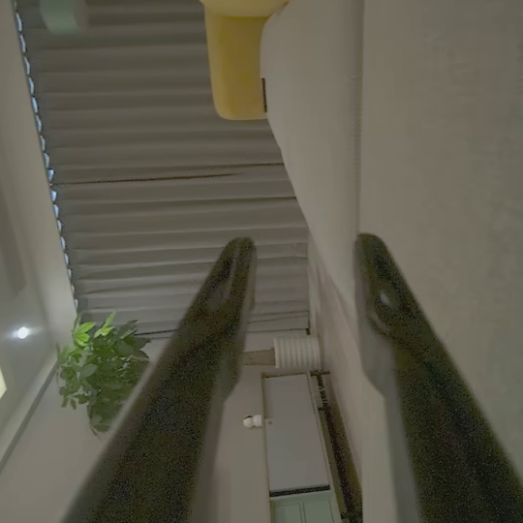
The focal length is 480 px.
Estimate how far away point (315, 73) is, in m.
0.771
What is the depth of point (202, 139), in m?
3.920
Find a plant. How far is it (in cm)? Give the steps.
Pixel: (101, 359)
Edge pixels: (71, 408), (123, 325)
Span in the image = √((123 − 71)² + (408 − 325)²) = 98 px
True span ≈ 71.5 cm
Distance = focal length × true span ÷ span in the image = 480 × 71.5 ÷ 98 = 350.2 cm
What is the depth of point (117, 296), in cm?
429.1
